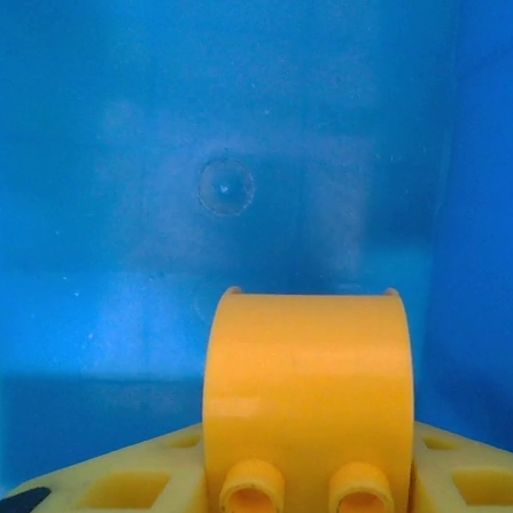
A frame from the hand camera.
- Is the target, the bright blue rectangular plastic bin at <141, 157>, left or right of where the fingers are?
- left
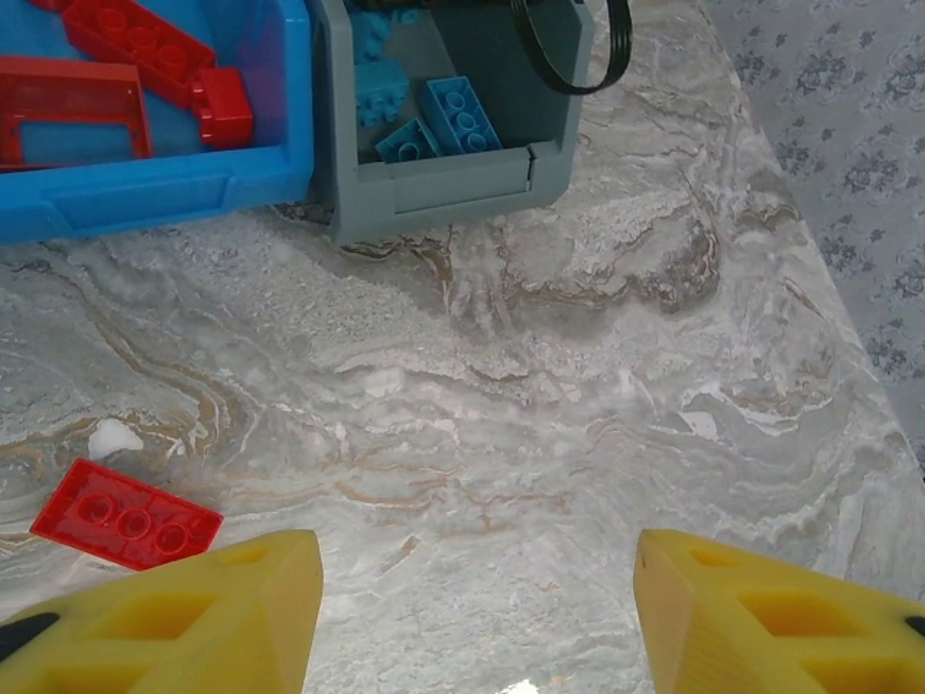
- Is the target, the blue bin at <257, 36>, left or right of where the fingers are?
- left
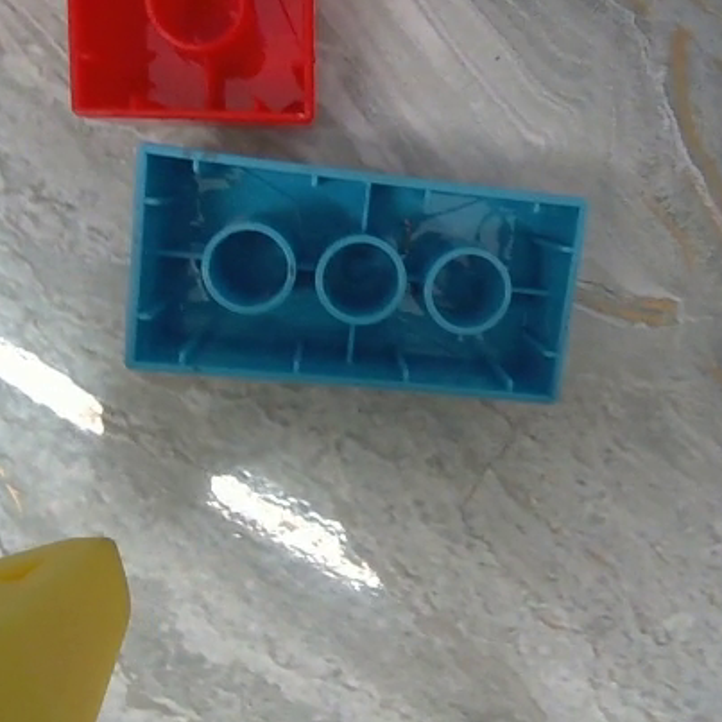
- Is the target, the blue brick at <280, 271>, left or right of where the fingers are?
- left
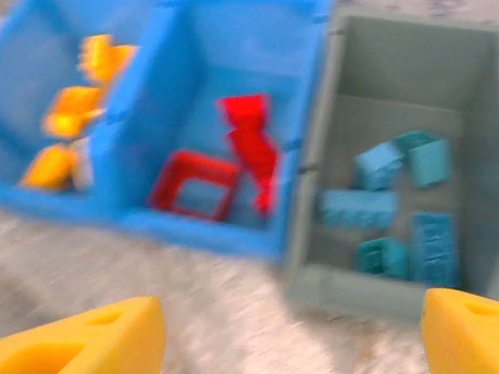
- Is the target, the blue bin at <212, 41>, left or right of where the fingers are?
- left
